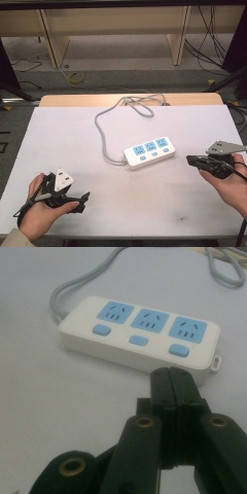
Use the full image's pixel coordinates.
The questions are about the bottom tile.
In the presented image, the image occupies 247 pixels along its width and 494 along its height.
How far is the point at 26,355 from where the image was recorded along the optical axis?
0.27 meters

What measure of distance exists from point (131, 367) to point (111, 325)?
0.161 ft

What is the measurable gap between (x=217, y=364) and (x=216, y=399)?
0.140ft

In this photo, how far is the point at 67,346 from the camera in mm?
263

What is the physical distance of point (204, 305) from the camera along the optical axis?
298 millimetres

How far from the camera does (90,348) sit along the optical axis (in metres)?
0.24

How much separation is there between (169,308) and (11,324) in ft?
0.69

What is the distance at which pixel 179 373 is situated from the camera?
0.391ft

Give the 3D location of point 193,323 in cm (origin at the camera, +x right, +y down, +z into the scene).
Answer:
(7.4, -5.0, 23.2)

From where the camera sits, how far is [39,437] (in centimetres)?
20.5

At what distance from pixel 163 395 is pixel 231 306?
0.26m

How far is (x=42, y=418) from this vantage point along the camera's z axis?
217 mm

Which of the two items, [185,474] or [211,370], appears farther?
[211,370]

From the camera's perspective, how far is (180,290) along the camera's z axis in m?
0.32

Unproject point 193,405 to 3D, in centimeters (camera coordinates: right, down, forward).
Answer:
(2.6, 1.3, 8.0)

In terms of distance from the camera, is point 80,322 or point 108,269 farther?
point 108,269

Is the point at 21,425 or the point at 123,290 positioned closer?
the point at 21,425
